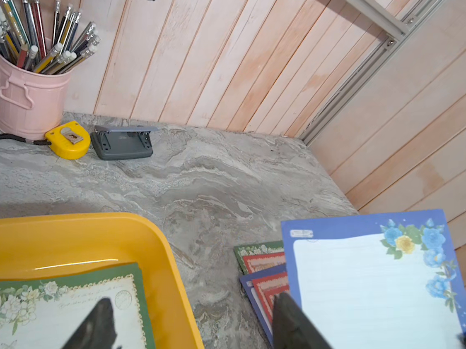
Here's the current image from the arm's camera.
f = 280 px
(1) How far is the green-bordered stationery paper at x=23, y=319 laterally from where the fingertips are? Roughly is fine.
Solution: Left 6 inches.
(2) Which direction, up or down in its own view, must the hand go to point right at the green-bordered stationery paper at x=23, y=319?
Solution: Down.
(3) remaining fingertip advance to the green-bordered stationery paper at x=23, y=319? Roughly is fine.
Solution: Around 4 inches.
